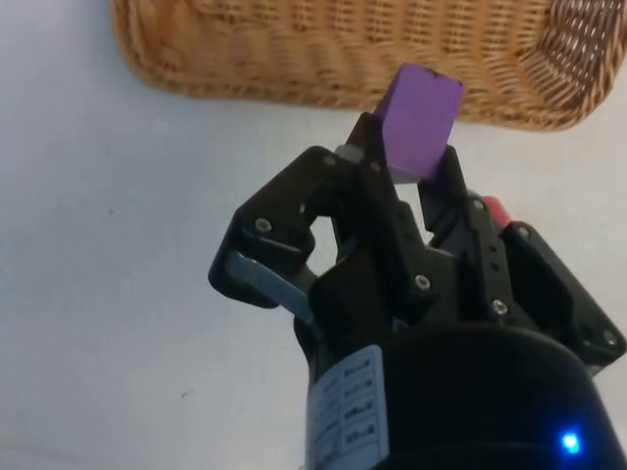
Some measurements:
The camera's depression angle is 55°.
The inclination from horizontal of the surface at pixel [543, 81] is 65°.
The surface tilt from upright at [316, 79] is 27°.
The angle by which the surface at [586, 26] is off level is 60°.
